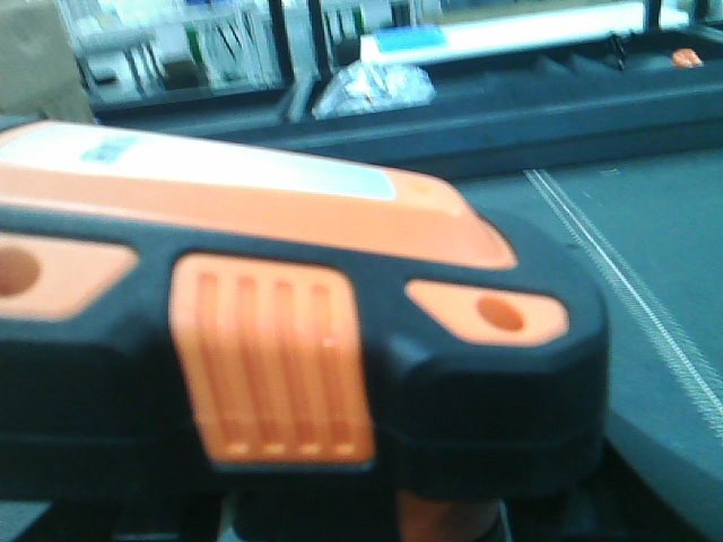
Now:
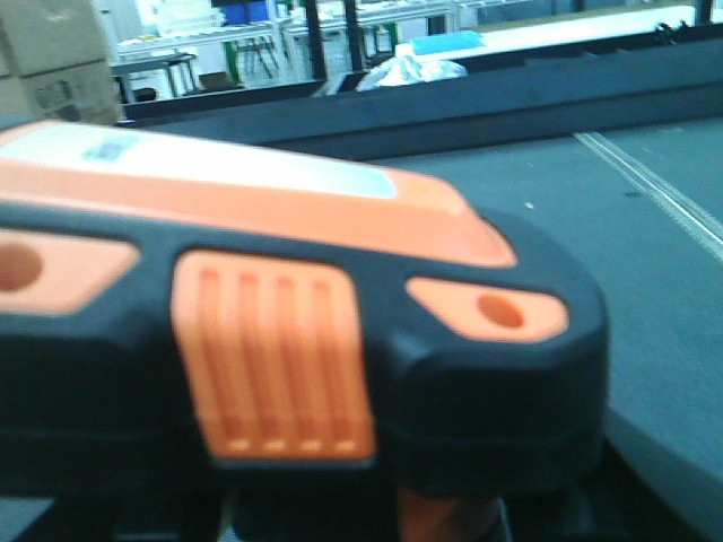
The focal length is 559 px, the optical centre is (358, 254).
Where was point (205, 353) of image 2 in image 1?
moved
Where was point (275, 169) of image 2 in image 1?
on the gripper
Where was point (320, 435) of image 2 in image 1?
moved
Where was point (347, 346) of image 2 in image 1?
moved
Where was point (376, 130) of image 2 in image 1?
hidden
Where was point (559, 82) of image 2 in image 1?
[512, 127]
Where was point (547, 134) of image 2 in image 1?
[501, 172]
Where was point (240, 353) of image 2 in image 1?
moved
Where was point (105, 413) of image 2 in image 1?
on the gripper
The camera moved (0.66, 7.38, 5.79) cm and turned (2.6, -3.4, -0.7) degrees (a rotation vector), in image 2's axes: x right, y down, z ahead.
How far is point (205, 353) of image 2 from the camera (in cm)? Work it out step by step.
Match in image 1: it moved, so can't triangulate
Estimated depth: about 6.1 cm
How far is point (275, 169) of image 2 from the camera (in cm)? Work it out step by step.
Match in image 1: it moves with the camera, so can't triangulate
Estimated depth: about 8.5 cm
